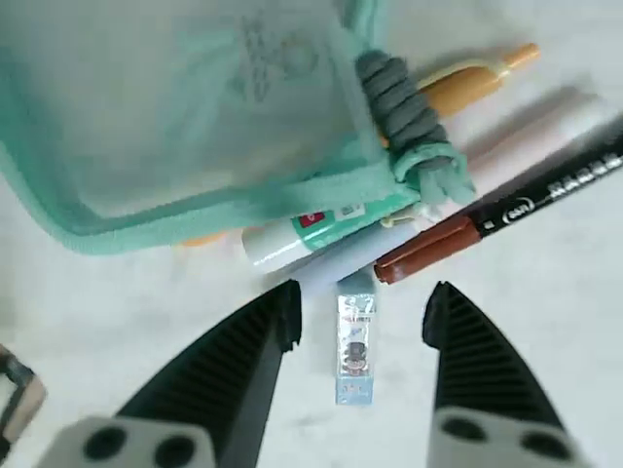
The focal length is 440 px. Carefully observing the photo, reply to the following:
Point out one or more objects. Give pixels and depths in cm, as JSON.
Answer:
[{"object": "white tube", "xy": [303, 237], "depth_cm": 16.8}, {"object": "small box", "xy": [355, 352], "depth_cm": 19.0}, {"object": "brown marker", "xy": [438, 243], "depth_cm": 17.4}, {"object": "orange pen", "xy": [467, 79], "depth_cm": 15.0}]

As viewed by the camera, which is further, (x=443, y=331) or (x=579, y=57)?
(x=579, y=57)

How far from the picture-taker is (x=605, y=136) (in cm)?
16.0

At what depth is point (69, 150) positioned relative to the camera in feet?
0.544

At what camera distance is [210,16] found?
0.145 metres

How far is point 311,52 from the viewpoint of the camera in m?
0.149

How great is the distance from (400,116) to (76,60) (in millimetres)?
114

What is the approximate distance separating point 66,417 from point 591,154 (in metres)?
0.264

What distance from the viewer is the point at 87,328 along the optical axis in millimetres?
198

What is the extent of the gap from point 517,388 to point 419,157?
84 mm

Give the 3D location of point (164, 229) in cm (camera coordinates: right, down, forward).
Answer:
(-5.9, -0.2, 16.5)

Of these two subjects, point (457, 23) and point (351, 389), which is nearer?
point (457, 23)

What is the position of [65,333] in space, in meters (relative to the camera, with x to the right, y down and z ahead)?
(-0.115, 0.045, 0.200)

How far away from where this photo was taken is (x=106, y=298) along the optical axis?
192mm

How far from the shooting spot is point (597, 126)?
0.157m

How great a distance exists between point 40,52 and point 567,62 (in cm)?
17.9

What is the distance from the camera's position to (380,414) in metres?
0.216

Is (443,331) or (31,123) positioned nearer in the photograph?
(443,331)
